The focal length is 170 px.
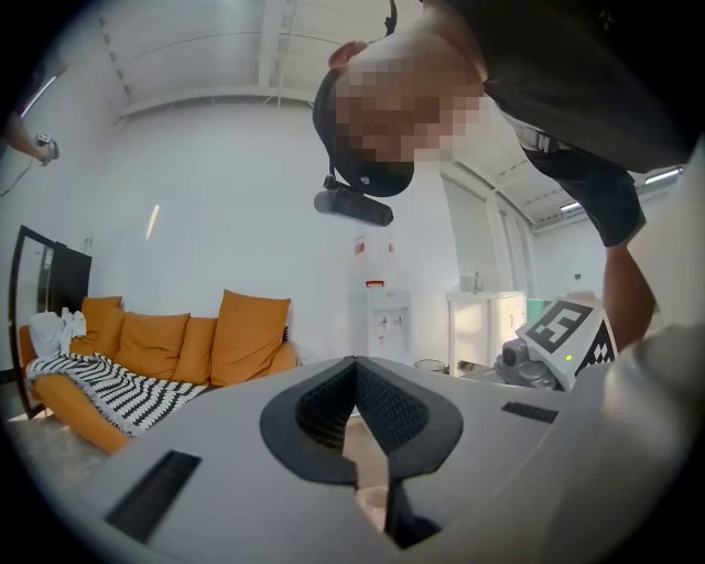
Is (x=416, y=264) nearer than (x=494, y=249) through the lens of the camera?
Yes

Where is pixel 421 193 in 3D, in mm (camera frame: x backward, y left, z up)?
(-1699, -788, 993)

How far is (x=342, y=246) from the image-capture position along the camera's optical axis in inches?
49.99

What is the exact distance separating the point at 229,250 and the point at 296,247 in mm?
472

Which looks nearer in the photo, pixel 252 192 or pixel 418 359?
pixel 252 192

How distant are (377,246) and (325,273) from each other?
420 millimetres

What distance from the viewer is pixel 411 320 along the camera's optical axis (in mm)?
1046

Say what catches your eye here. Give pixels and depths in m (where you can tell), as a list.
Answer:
- water dispenser (387,320)
- white cabinet (485,320): 1.272 m

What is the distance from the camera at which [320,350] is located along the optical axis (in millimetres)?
1106

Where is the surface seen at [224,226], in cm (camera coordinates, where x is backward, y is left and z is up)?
(-97.6, 90.6, 38.0)

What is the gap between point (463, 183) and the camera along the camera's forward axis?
2.41 metres

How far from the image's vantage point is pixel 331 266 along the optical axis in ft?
4.00

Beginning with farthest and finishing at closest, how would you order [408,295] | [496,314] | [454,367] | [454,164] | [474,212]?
1. [474,212]
2. [454,164]
3. [454,367]
4. [496,314]
5. [408,295]

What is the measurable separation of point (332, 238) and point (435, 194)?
1.51m

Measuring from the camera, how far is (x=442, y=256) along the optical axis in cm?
167.8

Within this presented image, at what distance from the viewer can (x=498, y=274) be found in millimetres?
2564

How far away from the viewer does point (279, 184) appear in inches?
45.28

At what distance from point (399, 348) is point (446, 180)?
107.94 inches
